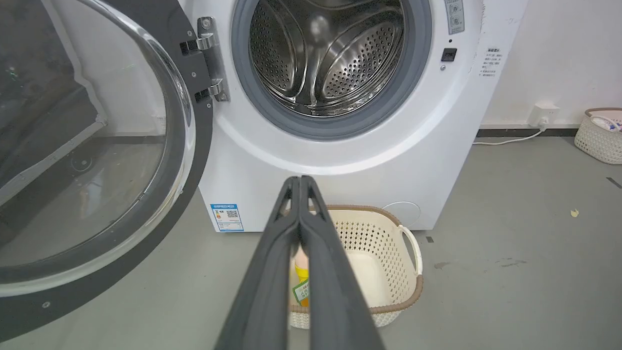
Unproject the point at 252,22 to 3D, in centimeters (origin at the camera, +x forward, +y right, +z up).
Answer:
(40.6, -10.2, 26.3)

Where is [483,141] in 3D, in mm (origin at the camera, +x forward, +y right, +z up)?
(1079, 767, 149)

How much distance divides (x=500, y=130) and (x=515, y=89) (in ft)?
0.60

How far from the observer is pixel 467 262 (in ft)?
2.09

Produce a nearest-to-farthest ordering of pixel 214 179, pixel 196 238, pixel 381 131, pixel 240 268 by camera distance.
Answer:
1. pixel 381 131
2. pixel 214 179
3. pixel 240 268
4. pixel 196 238

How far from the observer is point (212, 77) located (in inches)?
16.76

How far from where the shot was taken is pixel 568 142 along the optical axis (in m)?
1.06

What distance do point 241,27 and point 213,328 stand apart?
1.962 feet

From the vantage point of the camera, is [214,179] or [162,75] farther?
[214,179]

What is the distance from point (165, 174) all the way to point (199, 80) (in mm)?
157

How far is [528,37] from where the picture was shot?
2.786 ft

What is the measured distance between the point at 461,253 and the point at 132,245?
2.411 ft

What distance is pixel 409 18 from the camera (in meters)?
0.39

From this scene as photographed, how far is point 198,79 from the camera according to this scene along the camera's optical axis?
1.231 ft

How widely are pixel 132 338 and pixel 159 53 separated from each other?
1.957ft

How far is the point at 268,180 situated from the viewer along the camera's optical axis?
22.11 inches

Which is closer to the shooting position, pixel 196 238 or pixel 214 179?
pixel 214 179

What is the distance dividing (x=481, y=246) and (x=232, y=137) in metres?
0.71

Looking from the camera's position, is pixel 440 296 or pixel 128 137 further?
pixel 440 296

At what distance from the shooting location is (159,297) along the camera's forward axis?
57.5 centimetres

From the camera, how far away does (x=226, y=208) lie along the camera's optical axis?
2.035 ft

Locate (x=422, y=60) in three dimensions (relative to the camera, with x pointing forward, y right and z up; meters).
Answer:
(0.421, 0.195, 0.200)

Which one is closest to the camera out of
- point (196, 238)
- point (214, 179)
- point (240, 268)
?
point (214, 179)
